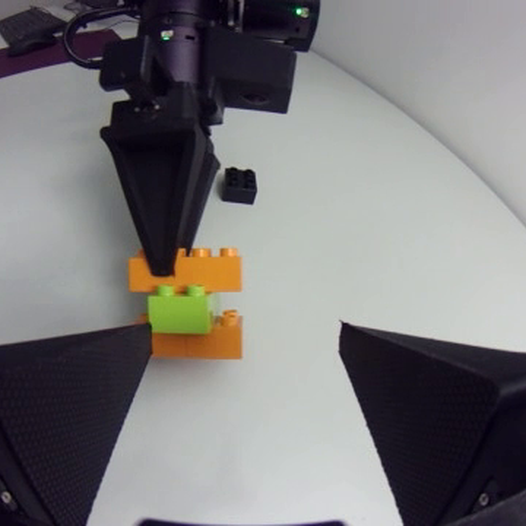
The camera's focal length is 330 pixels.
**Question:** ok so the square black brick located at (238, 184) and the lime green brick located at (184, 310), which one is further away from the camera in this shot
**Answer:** the square black brick

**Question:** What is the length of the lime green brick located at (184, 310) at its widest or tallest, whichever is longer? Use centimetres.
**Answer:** 3.4 centimetres

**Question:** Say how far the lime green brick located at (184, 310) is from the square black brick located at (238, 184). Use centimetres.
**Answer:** 18.0 centimetres

